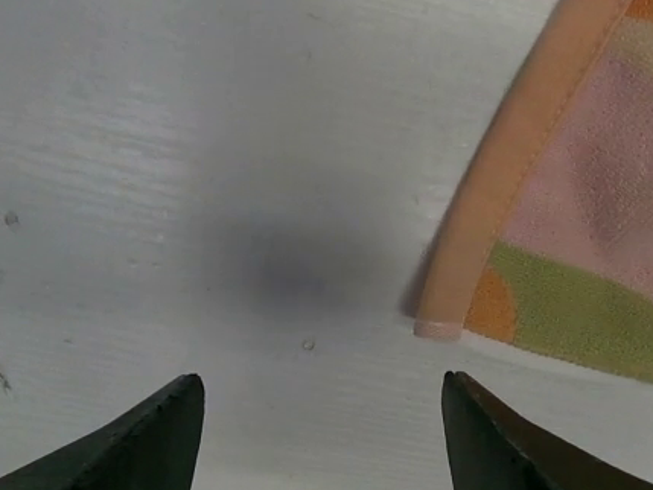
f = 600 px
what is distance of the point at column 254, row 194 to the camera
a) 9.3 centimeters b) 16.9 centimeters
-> b
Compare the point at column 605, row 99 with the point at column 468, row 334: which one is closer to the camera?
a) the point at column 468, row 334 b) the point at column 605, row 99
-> b
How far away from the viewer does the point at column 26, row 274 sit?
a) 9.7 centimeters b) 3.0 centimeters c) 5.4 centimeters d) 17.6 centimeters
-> d
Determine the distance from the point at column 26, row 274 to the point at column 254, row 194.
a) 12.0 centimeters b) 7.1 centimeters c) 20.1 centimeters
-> b
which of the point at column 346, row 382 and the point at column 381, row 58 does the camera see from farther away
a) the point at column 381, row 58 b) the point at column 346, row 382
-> b
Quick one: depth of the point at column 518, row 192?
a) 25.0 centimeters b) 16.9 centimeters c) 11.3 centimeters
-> b
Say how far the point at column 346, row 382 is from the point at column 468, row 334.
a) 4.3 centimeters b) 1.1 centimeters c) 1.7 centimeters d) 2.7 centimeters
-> a
